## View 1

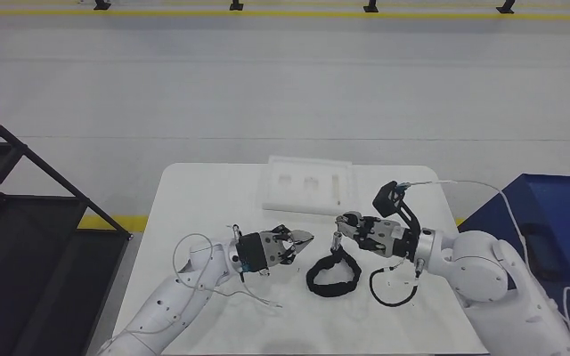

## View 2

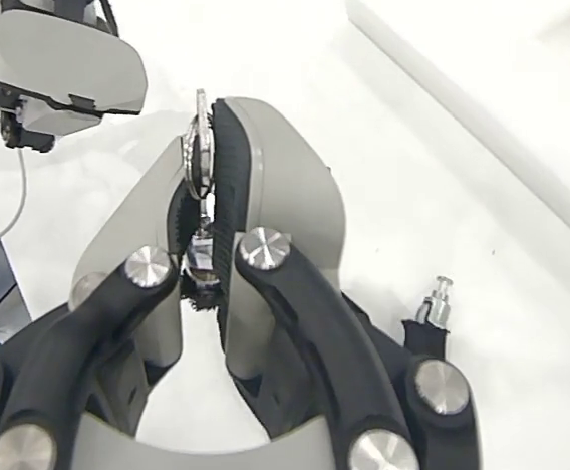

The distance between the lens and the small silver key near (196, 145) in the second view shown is 11 cm.
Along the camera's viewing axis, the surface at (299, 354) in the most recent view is 8 cm out.
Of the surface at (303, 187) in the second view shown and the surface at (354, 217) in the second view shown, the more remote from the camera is the surface at (354, 217) in the second view shown.
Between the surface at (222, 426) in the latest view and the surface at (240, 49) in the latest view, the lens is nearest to the surface at (222, 426) in the latest view.
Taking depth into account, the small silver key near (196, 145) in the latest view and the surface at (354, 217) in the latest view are 30 cm apart.
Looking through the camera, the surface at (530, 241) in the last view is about 37 cm away.
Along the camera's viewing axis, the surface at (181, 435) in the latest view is 39 cm out.
